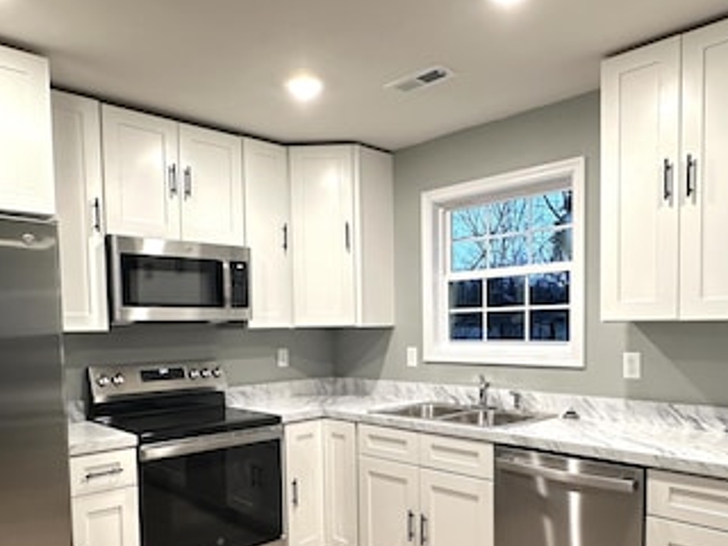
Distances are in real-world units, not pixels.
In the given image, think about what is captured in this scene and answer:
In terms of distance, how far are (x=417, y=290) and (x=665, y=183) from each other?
168 centimetres

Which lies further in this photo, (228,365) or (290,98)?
(228,365)

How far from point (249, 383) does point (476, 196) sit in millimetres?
1815

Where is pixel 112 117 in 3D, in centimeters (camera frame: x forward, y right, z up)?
(306, -122, 73)

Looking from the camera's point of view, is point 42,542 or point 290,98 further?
point 290,98

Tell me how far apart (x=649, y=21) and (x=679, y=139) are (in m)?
0.45

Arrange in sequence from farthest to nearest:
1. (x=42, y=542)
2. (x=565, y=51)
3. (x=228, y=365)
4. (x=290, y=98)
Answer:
1. (x=228, y=365)
2. (x=290, y=98)
3. (x=565, y=51)
4. (x=42, y=542)

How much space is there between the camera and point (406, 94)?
3.08m

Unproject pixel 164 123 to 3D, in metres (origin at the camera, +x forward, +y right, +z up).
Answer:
(3.26, -1.04, 0.74)

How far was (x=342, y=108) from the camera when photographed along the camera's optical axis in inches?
129

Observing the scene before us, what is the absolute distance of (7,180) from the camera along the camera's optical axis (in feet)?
7.74

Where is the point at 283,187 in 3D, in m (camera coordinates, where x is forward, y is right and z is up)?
(3.80, -0.50, 0.49)

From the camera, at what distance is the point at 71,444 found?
2.46 metres

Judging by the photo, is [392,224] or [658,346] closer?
[658,346]

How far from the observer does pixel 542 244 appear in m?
3.37

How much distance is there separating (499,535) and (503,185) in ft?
6.20

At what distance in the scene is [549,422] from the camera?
9.36ft

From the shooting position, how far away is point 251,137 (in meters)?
3.69

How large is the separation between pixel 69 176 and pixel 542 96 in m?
2.31

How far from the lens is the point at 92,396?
10.1ft

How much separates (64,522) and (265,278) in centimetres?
179

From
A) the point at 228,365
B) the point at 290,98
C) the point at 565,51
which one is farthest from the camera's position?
the point at 228,365

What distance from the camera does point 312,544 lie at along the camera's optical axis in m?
3.27
